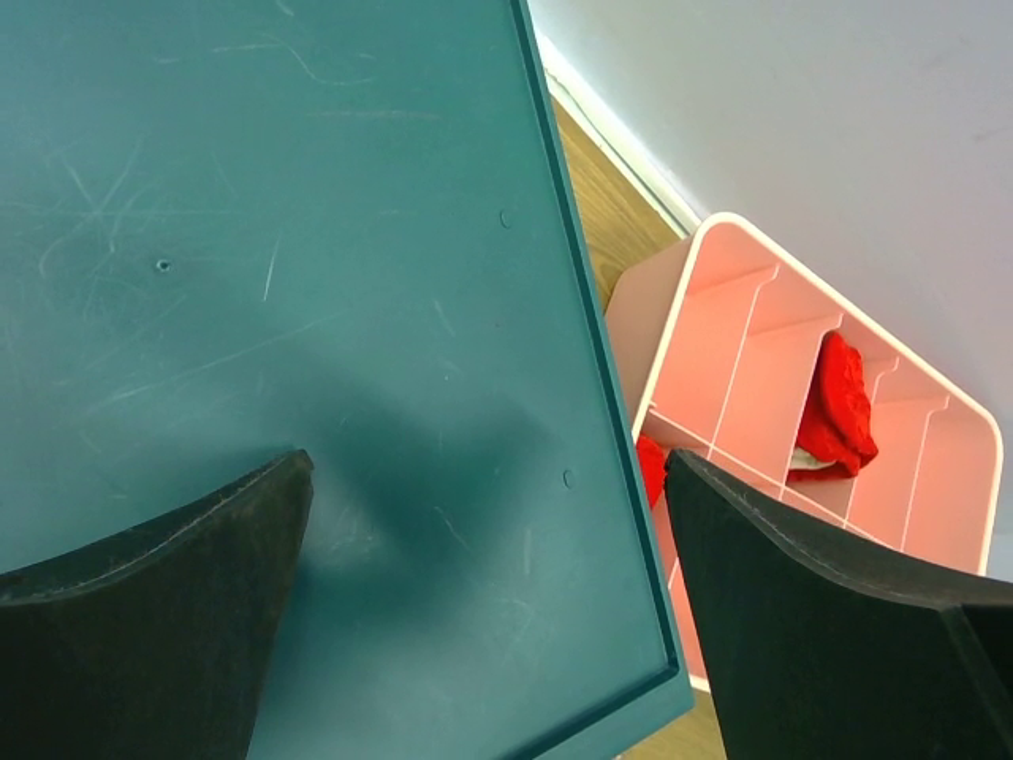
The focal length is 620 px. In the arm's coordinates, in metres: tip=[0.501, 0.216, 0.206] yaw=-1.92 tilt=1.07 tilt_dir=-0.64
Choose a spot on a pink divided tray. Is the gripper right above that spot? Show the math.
Pink divided tray: pixel (719, 323)
Spot straight below the gripper: (448, 465)
Offset right in the image ~ 0.217 m
Offset up in the image ~ 0.082 m
Image right, in the arm's axes = (cos(yaw), sin(yaw)) = (cos(-1.92), sin(-1.92)) = (-0.342, -0.940)
Image up, in the arm's axes = (-sin(yaw), cos(yaw)) = (0.940, -0.342)
Move = offset right * image right + offset up * image up = 0.217 * (-0.342, -0.940) + 0.082 * (0.940, -0.342) = (0.003, -0.232) m
New position = tip + move = (0.501, 0.216) + (0.003, -0.232) = (0.504, -0.016) m
Distance to move = sqrt(0.003**2 + (-0.232)**2) = 0.232 m
Lined up (within 0.02 m)? 0.232 >= 0.02, so no
